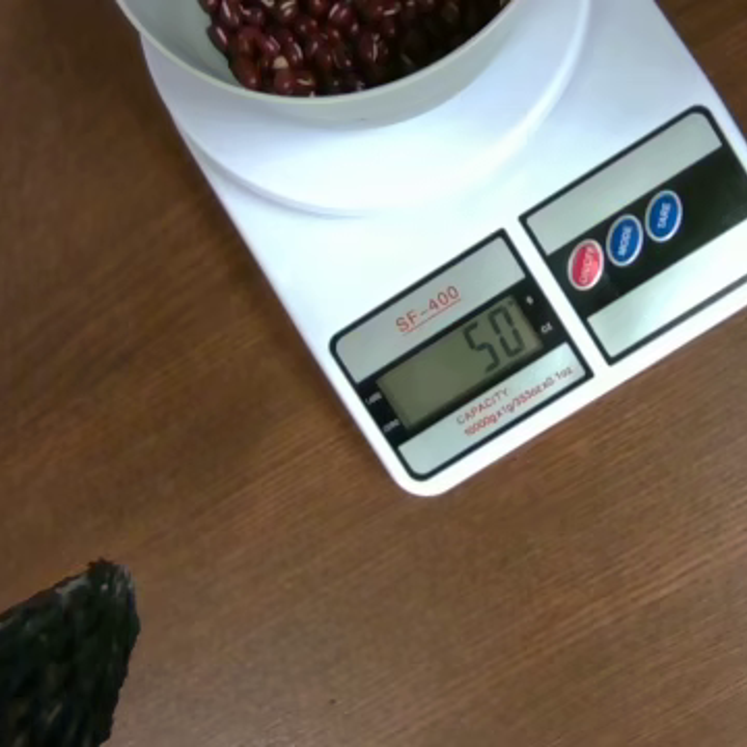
What's the fingertip-to-target distance if the target is the scale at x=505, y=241, in mm? Digits only.
141

Current distance from fingertips to the display, in mm? Digits only.
129

